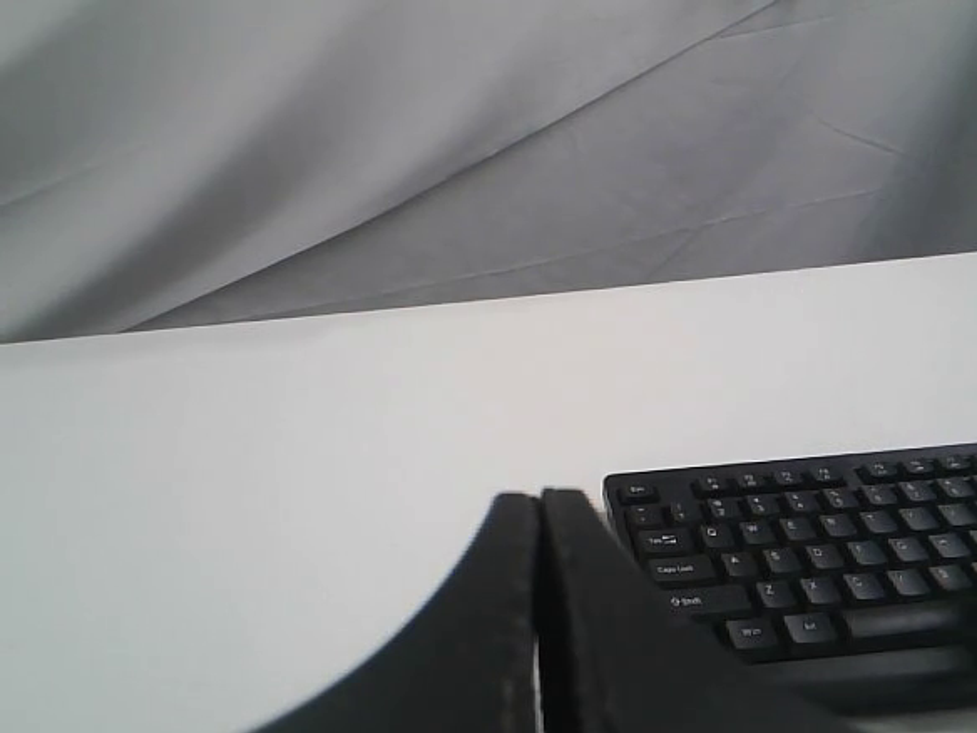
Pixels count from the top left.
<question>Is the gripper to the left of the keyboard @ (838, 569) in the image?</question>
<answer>yes</answer>
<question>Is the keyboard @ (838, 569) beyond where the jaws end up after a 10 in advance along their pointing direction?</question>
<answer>no</answer>
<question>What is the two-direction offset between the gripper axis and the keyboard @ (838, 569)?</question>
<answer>right by 5.1 in, down by 5.3 in</answer>
